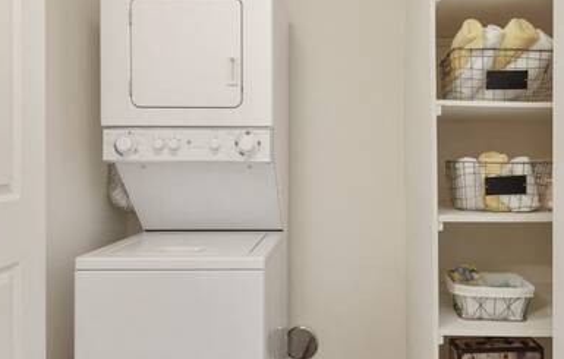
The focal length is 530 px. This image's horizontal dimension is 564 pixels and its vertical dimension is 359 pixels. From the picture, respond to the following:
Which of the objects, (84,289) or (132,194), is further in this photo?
(132,194)

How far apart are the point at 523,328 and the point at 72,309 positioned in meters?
1.77

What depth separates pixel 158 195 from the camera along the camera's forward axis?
91.8 inches

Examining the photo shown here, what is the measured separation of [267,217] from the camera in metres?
2.40

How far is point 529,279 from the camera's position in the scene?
97.1 inches

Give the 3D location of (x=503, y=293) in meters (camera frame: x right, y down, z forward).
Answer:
(0.83, 0.43, 1.90)

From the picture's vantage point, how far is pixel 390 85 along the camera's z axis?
2.59 m

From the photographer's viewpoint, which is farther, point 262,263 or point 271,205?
point 271,205

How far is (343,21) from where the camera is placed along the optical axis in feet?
8.56

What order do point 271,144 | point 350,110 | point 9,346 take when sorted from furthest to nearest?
point 350,110 > point 271,144 > point 9,346

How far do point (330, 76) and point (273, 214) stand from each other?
77cm

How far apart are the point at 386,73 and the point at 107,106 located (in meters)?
1.30

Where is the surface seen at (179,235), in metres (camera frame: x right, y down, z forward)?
(-0.44, 0.24, 2.38)

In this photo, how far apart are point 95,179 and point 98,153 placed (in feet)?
0.39

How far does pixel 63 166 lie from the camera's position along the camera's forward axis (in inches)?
84.6

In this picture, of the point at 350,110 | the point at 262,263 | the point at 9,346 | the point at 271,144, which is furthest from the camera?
the point at 350,110

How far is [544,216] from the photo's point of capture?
1838 millimetres

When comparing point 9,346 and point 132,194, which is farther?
point 132,194

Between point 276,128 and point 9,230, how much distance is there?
1.06 metres

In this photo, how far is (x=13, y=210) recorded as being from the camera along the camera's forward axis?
1444 millimetres

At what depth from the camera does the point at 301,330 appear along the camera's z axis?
2602 millimetres

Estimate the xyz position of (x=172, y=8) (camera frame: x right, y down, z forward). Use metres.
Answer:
(-0.42, -0.66, 2.10)

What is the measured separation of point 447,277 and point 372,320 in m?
0.60
